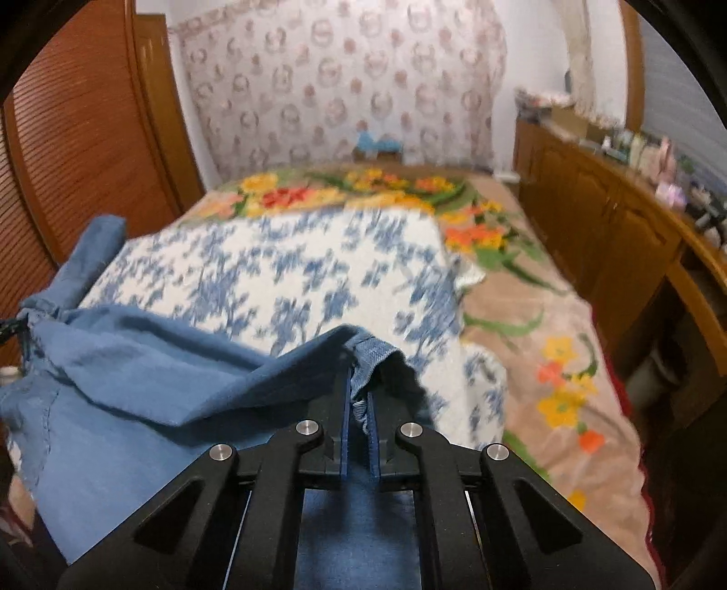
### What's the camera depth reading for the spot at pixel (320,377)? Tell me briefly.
130 mm from the camera.

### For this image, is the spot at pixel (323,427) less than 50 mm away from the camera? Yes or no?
no

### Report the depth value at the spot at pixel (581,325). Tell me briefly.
Around 475 mm.

